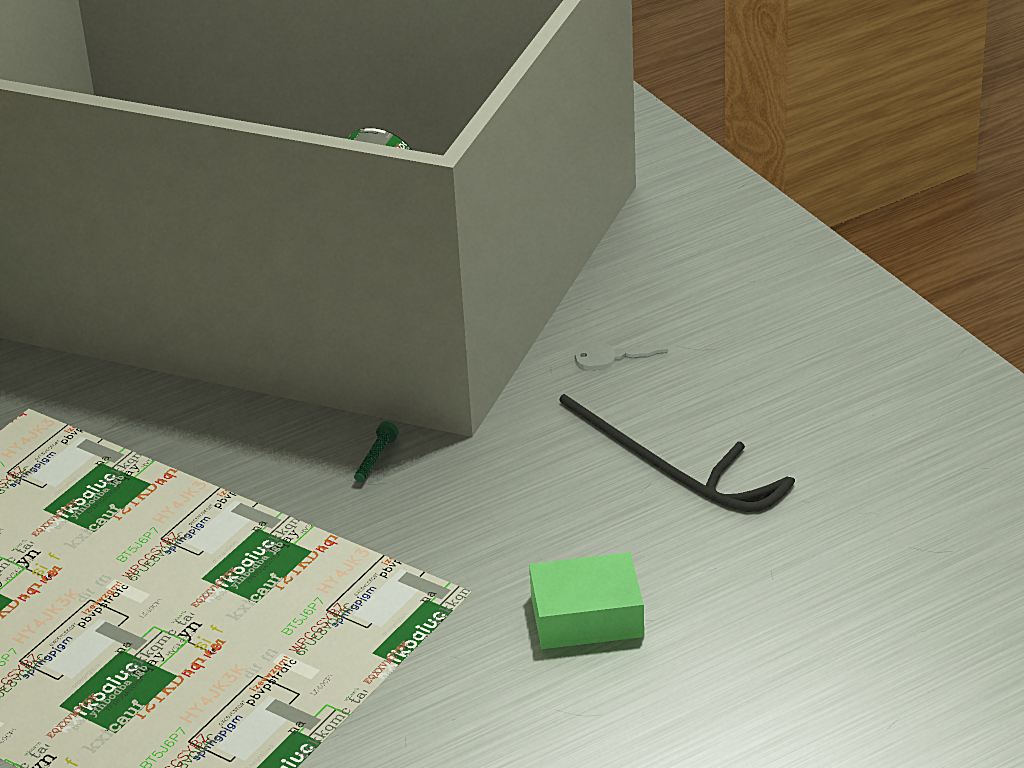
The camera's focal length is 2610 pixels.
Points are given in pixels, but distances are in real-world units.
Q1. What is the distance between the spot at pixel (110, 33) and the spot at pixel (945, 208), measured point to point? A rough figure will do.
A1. Approximately 166 cm

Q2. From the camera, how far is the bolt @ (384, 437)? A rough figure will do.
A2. Approximately 139 cm

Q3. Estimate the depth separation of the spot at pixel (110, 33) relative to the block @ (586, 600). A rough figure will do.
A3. Approximately 41 cm

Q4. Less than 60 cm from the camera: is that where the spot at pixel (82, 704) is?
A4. No

